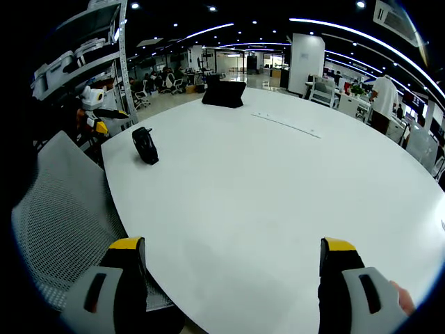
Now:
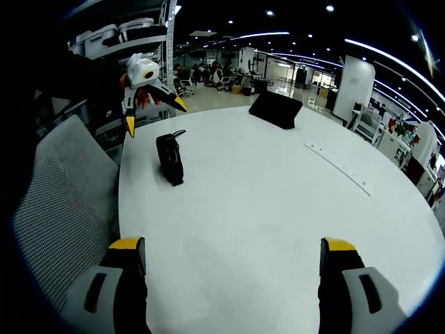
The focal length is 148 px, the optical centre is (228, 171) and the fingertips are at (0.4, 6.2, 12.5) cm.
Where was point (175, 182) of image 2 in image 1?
[152, 161]
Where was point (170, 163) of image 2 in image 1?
[146, 147]
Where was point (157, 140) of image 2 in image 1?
[132, 133]
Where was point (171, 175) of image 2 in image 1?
[148, 158]
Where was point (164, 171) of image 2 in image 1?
[142, 156]
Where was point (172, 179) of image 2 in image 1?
[150, 160]
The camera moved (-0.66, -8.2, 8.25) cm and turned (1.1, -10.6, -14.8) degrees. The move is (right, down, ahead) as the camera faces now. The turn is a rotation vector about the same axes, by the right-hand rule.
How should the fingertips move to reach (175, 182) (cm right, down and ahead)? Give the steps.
Same point in image 1: (152, 161)
Lens distortion: too large to triangulate
Estimated depth ≈ 29.7 cm
Right of the camera ≈ -11.0 cm
Down from the camera ≈ 2.4 cm
From the fingertips = (right, down, depth) − fingertips = (-11.0, 2.4, 29.7) − (0.4, 6.2, 12.5) = (-11.4, -3.8, 17.2) cm
Would closing now pinch that exact spot? no
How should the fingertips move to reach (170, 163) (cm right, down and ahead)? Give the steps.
Same point in image 1: (146, 147)
Lens distortion: too large to triangulate
Estimated depth ≈ 28.6 cm
Right of the camera ≈ -11.8 cm
Down from the camera ≈ -1.6 cm
From the fingertips = (right, down, depth) − fingertips = (-11.8, -1.6, 28.6) − (0.4, 6.2, 12.5) = (-12.2, -7.8, 16.1) cm
Would closing now pinch that exact spot? no
